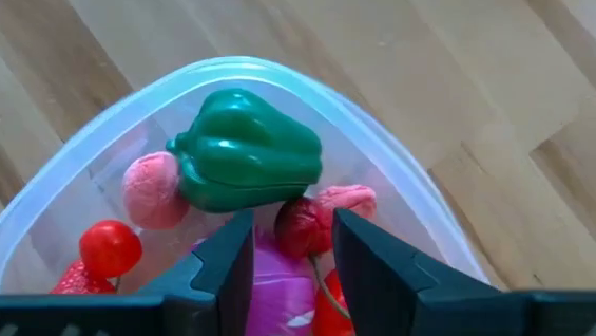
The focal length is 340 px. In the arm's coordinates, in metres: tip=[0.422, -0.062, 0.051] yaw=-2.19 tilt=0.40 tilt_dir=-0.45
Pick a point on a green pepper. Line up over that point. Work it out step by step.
Green pepper: at (248, 152)
Going straight down, the gripper lands at: (293, 217)
Gap right in the picture ≈ -0.016 m
Gap up in the picture ≈ 0.023 m
Picture right, in the arm's axes = (cos(yaw), sin(yaw)) = (cos(-2.19), sin(-2.19)) = (-0.580, -0.814)
Picture up, in the arm's axes = (-sin(yaw), cos(yaw)) = (0.814, -0.580)
Move = gap right × picture right + gap up × picture up = -0.016 × (-0.580, -0.814) + 0.023 × (0.814, -0.580) = (0.028, 0.000) m
New position = tip + move = (0.422, -0.062) + (0.028, 0.000) = (0.450, -0.062) m
Distance to move = √(0.028² + 0.000²) = 0.028 m
Lined up already (within 0.02 m)? 0.028 ≥ 0.02, so no
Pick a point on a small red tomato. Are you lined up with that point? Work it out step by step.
Small red tomato: at (109, 241)
Going straight down, the gripper lands at: (293, 217)
Gap right in the picture ≈ -0.076 m
Gap up in the picture ≈ -0.012 m
Picture right, in the arm's axes = (cos(yaw), sin(yaw)) = (cos(-2.19), sin(-2.19)) = (-0.580, -0.814)
Picture up, in the arm's axes = (-sin(yaw), cos(yaw)) = (0.814, -0.580)
Move = gap right × picture right + gap up × picture up = -0.076 × (-0.580, -0.814) + (-0.012) × (0.814, -0.580) = (0.034, 0.069) m
New position = tip + move = (0.422, -0.062) + (0.034, 0.069) = (0.456, 0.007) m
Distance to move = √(0.034² + 0.069²) = 0.077 m
Lined up (within 0.02 m)? 0.077 ≥ 0.02, so no
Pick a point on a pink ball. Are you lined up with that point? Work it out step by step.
Pink ball: at (156, 205)
Going straight down, the gripper lands at: (293, 217)
Gap right in the picture ≈ -0.055 m
Gap up in the picture ≈ 0.003 m
Picture right, in the arm's axes = (cos(yaw), sin(yaw)) = (cos(-2.19), sin(-2.19)) = (-0.580, -0.814)
Picture up, in the arm's axes = (-sin(yaw), cos(yaw)) = (0.814, -0.580)
Move = gap right × picture right + gap up × picture up = -0.055 × (-0.580, -0.814) + 0.003 × (0.814, -0.580) = (0.034, 0.043) m
New position = tip + move = (0.422, -0.062) + (0.034, 0.043) = (0.456, -0.019) m
Distance to move = √(0.034² + 0.043²) = 0.055 m
Lined up (within 0.02 m)? 0.055 ≥ 0.02, so no
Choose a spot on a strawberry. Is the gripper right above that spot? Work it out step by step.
Strawberry: at (79, 283)
Going straight down, the gripper lands at: (293, 217)
Gap right in the picture ≈ -0.089 m
Gap up in the picture ≈ -0.030 m
Picture right, in the arm's axes = (cos(yaw), sin(yaw)) = (cos(-2.19), sin(-2.19)) = (-0.580, -0.814)
Picture up, in the arm's axes = (-sin(yaw), cos(yaw)) = (0.814, -0.580)
Move = gap right × picture right + gap up × picture up = -0.089 × (-0.580, -0.814) + (-0.030) × (0.814, -0.580) = (0.027, 0.090) m
New position = tip + move = (0.422, -0.062) + (0.027, 0.090) = (0.449, 0.028) m
Distance to move = √(0.027² + 0.090²) = 0.094 m
Lined up (within 0.02 m)? 0.094 ≥ 0.02, so no
